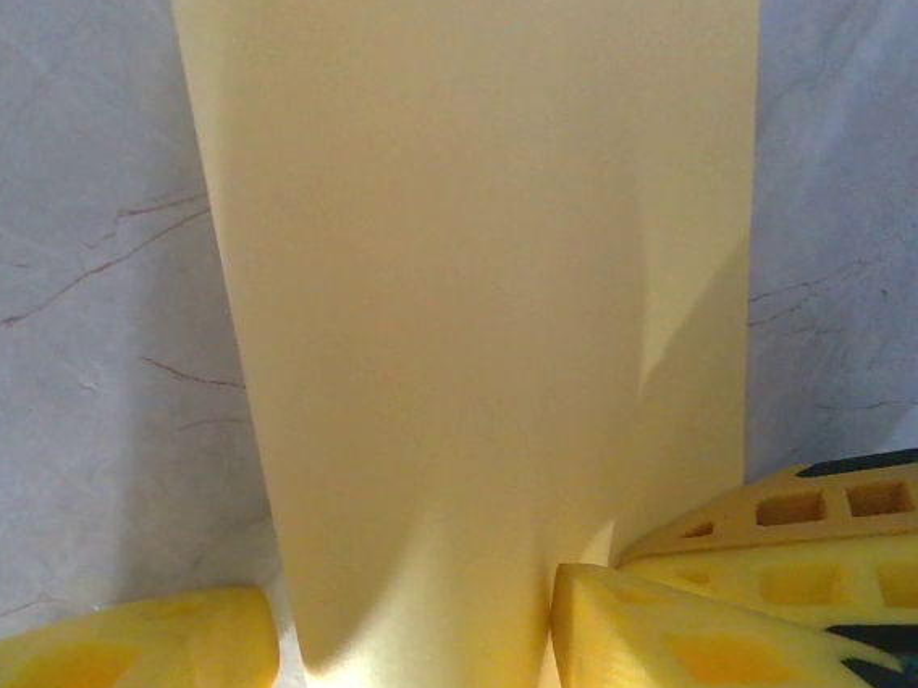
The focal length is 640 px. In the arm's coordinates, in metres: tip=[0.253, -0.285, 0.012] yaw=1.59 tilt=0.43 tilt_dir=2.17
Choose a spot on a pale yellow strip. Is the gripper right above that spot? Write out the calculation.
Pale yellow strip: at (477, 175)
Going straight down, the gripper lands at: (397, 598)
Error right in the picture ≈ 0.011 m
Error up in the picture ≈ 0.060 m
Picture right, in the arm's axes = (cos(yaw), sin(yaw)) = (cos(1.59), sin(1.59)) = (-0.019, 1.000)
Picture up, in the arm's axes = (-sin(yaw), cos(yaw)) = (-1.000, -0.019)
Move = error right × picture right + error up × picture up = 0.011 × (-0.019, 1.000) + 0.060 × (-1.000, -0.019) = (-0.060, 0.010) m
Goal = tip + move = (0.253, -0.285) + (-0.060, 0.010) = (0.193, -0.275) m
Length of the move = √((-0.060)² + 0.010²) = 0.061 m
Lined up (within 0.02 m)? 0.061 ≥ 0.02, so no
